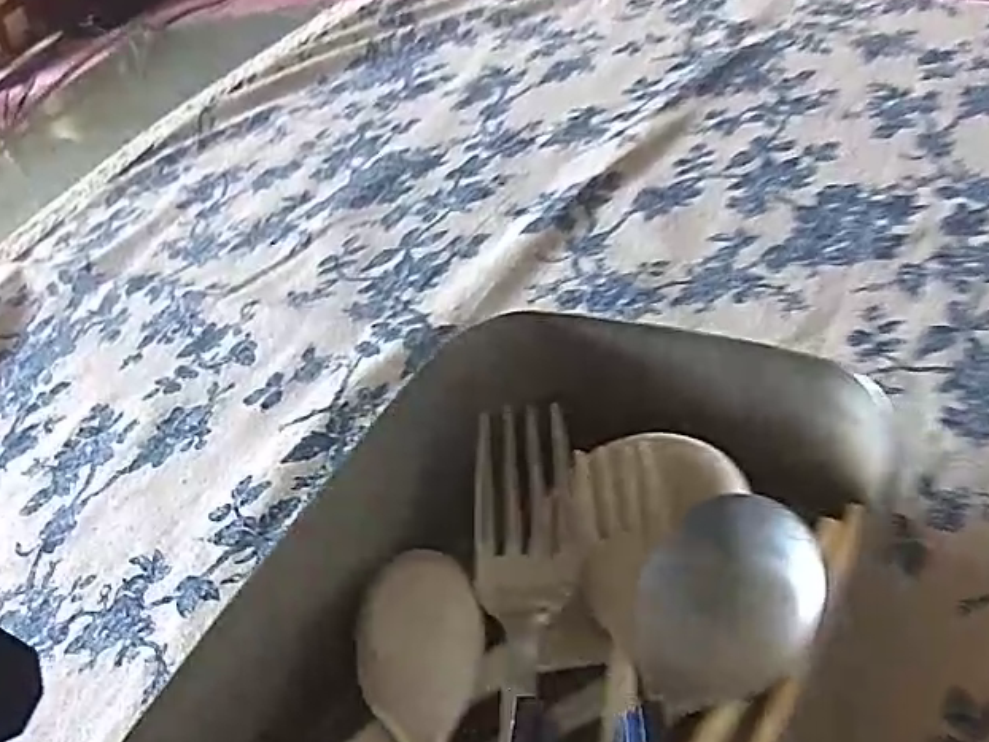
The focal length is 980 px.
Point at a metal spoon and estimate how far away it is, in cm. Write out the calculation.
Location: (732, 606)
Edge pixels: (706, 499), (743, 702)
Size in pixels = √((743 - 706)² + (702 - 499)²) = 206 px
Actual size ≈ 4.8 cm
Depth = focal length × actual size / size in pixels = 980 × 4.8 / 206 = 22.8 cm
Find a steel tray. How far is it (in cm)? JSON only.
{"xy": [271, 661], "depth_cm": 21.9}
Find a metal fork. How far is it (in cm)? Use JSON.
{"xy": [520, 502], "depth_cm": 25.4}
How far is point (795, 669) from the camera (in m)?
0.22
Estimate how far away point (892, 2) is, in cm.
51.7
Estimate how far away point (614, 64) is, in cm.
50.8
